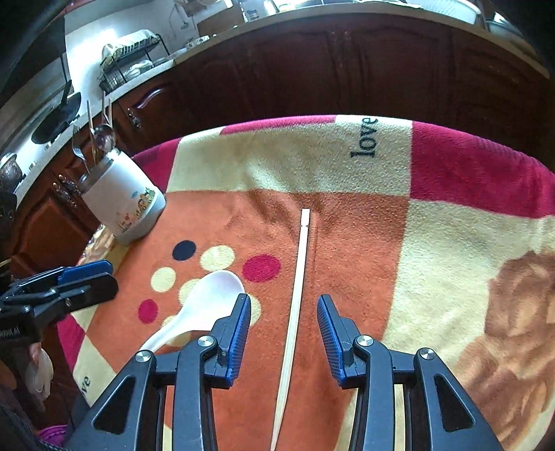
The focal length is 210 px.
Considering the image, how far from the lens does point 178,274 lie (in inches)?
8.35

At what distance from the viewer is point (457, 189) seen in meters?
0.15

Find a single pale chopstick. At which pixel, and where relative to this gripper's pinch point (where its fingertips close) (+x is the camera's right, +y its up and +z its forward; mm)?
[298,295], offset (14, -1, 34)

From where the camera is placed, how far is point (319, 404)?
114 mm

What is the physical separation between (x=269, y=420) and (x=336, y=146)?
9.94 inches

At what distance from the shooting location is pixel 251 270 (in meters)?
0.19

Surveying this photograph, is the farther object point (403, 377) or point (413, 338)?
point (413, 338)

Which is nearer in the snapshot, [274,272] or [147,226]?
[274,272]

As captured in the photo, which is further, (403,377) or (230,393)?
(230,393)

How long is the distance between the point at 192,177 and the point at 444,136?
0.33m

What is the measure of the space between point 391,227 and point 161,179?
14.05 inches

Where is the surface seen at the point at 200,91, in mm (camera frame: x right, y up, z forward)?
(-407, 806, 836)

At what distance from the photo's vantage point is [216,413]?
12.4cm

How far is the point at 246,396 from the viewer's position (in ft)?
0.42

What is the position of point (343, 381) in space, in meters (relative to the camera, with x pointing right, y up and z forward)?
(0.024, -0.049, 0.065)

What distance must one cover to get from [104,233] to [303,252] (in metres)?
0.42

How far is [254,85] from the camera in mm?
761

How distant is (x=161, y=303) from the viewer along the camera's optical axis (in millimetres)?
197
